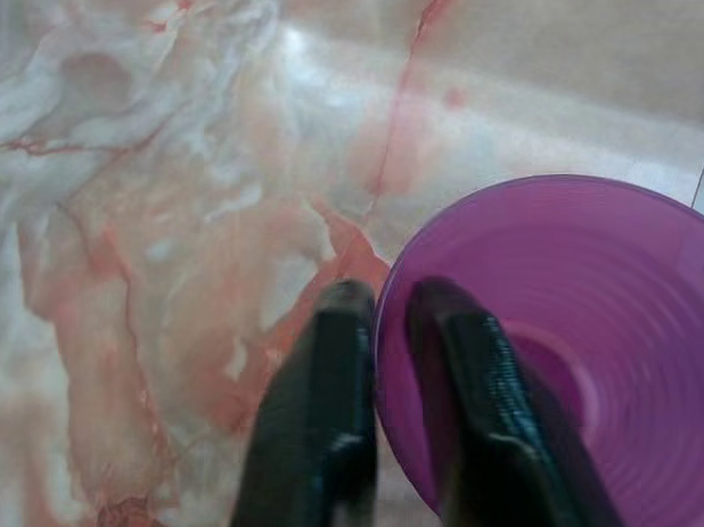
> please estimate depth for the spot at (x=620, y=397)
No need to be exact.
13 cm
> Distance from the spot at (x=326, y=266) to the spot at (x=651, y=150)? No need to be exact.
14 cm
> How far from the camera would you say the spot at (x=210, y=233) is? No need to be exact.
22 cm
> How far is the spot at (x=326, y=266) from me, looking through this camera? No need to be exact.
20 cm
> When you look at this photo, can you tell me which of the two, the spot at (x=651, y=150) or the spot at (x=57, y=48), is positioned farther away from the camera that took it?
the spot at (x=57, y=48)
> Depth order question: does the spot at (x=580, y=95) come after the spot at (x=215, y=32) going away from the camera?
no
> Work out how far the spot at (x=215, y=32) is from the spot at (x=620, y=397). No need to be exact.
28 cm
> Estimate the real-world distance between the spot at (x=210, y=233) and the spot at (x=57, y=48). No need to be exact.
20 cm
